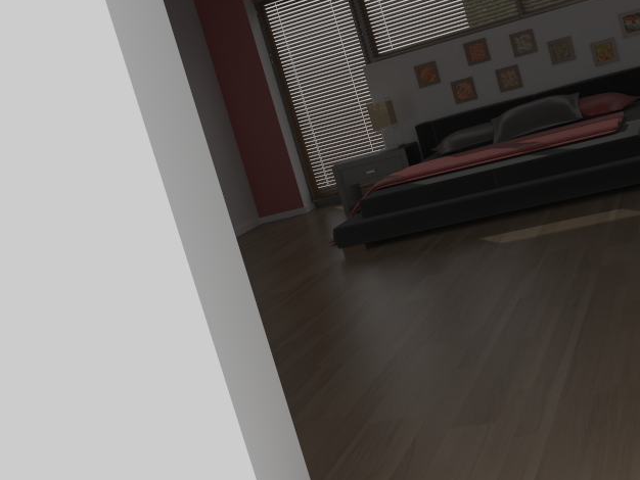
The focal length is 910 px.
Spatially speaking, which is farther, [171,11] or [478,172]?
[171,11]

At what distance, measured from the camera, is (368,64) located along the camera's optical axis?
26.5 ft

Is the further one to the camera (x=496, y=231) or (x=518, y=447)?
(x=496, y=231)

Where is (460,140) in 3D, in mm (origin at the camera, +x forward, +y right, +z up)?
(7131, 1119, 793)

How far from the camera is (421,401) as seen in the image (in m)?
2.92

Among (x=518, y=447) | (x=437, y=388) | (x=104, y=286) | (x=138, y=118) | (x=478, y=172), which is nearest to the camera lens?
(x=138, y=118)

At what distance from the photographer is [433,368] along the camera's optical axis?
321cm

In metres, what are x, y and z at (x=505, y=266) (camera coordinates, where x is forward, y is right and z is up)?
(4.35, 0.90, -0.13)

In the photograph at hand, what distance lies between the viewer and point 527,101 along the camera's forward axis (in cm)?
745

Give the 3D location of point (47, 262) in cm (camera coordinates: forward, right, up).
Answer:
(190, -55, -5)

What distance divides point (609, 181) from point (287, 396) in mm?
2686

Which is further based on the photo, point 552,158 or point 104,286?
point 552,158

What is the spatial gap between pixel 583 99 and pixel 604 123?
1194 mm

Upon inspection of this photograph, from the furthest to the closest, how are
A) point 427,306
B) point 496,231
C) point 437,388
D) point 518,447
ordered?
point 496,231
point 427,306
point 437,388
point 518,447

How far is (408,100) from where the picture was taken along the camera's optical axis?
8029 millimetres

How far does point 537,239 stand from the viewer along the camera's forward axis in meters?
4.71

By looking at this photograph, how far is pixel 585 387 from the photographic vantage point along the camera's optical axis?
8.62ft

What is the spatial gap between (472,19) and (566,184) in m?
3.10

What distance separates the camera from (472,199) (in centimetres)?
551

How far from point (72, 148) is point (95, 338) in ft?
1.29

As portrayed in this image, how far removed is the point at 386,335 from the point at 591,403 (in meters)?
1.38

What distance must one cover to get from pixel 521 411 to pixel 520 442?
21cm

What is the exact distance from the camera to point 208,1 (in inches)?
340
